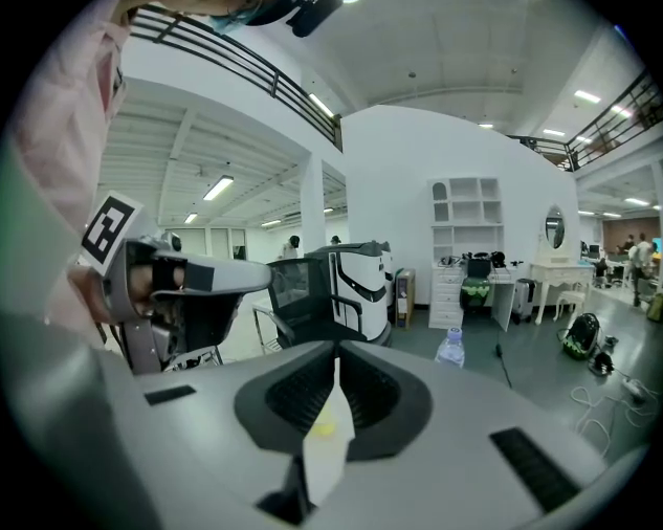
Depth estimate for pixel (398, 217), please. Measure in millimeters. 2172 millimeters
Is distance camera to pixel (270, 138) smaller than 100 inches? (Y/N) Y
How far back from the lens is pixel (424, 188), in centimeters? 189.0 centimeters
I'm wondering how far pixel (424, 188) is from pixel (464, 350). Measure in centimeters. 207.4 centimeters
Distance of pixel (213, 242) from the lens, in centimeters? 534.1 centimeters
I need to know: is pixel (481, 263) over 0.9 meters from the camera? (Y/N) Y
